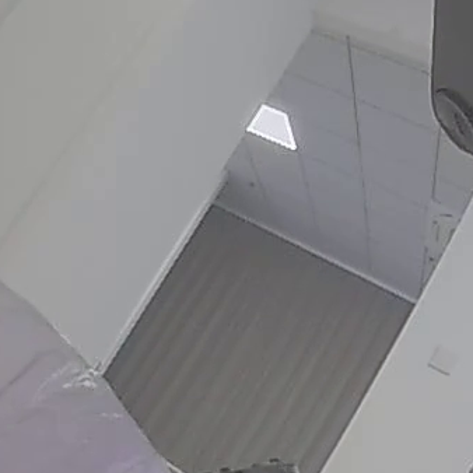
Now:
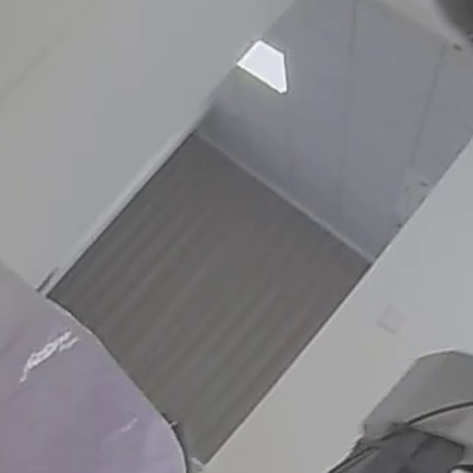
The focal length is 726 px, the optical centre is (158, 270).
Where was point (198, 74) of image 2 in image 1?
[209, 152]
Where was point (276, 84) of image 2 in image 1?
[286, 143]
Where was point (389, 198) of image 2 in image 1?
[418, 235]
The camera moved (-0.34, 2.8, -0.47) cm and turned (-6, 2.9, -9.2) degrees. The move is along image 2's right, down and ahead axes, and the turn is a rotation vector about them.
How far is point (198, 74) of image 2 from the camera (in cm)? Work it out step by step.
In image 1: (209, 152)
Lens distortion: small
With the camera's turn undone = (209, 152) rotated by (6, -2.9, 9.2) degrees = (198, 80)
Shift in y = 80 - 74 = 6 px, too small to triangulate
Depth ≈ 278.8 cm
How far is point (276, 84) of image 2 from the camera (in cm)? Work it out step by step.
In image 1: (286, 143)
Lens distortion: small
With the camera's turn undone = (286, 143) rotated by (6, -2.9, 9.2) degrees = (276, 84)
Shift in x = 276 - 276 = 0 px, too small to triangulate
Depth ≈ 551.6 cm
